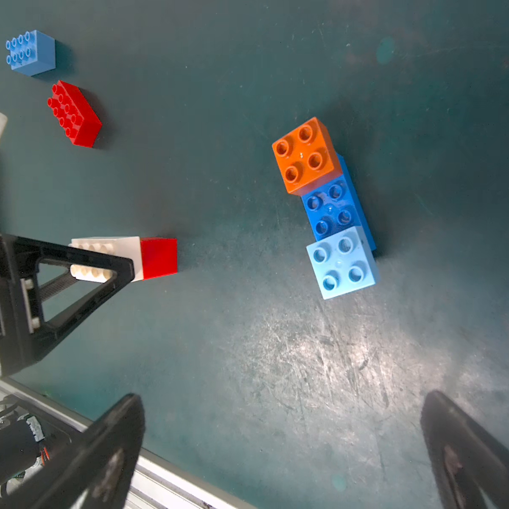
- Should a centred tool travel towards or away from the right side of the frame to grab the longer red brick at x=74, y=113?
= away from
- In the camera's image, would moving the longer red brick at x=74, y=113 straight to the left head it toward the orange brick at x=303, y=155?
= no
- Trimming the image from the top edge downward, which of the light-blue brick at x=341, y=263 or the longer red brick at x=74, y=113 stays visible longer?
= the light-blue brick
